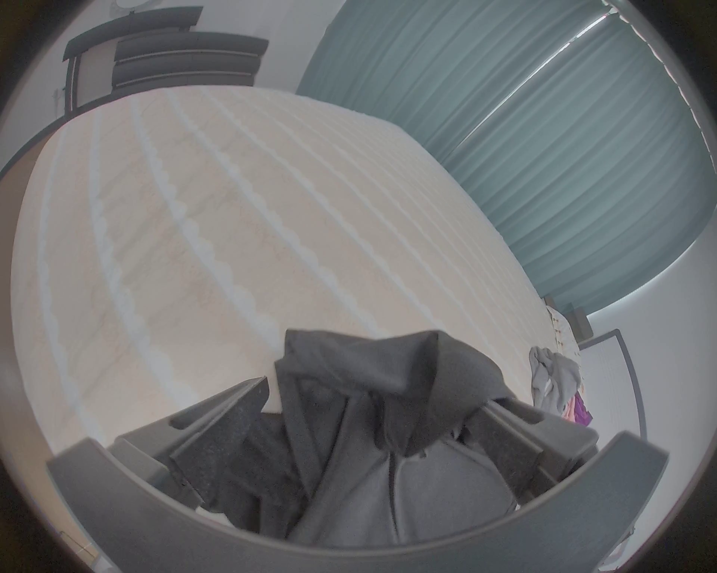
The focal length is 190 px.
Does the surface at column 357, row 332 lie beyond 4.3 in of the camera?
yes

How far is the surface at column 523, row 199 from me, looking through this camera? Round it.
98 cm

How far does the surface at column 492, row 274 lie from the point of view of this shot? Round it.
47 cm

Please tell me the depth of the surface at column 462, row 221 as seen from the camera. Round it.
54 cm

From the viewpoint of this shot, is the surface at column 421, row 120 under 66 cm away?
no

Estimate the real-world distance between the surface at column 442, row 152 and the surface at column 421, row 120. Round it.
28 cm

